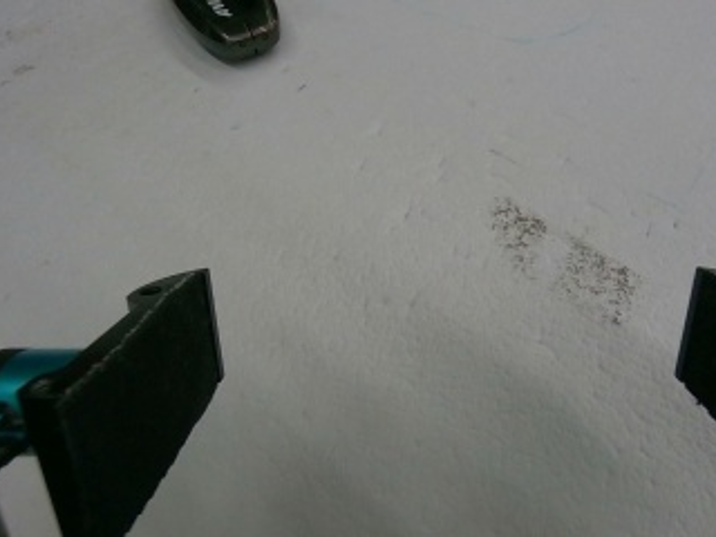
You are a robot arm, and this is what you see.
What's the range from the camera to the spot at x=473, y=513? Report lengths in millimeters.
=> Approximately 112 millimeters.
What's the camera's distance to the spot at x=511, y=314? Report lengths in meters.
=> Approximately 0.138 meters.
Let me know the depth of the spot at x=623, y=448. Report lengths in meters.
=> Approximately 0.116 meters.
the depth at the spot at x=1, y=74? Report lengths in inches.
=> Approximately 8.8 inches.
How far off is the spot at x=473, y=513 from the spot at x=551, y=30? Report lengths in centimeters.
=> Approximately 20.1 centimeters.
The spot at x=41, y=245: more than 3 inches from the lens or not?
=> Yes.
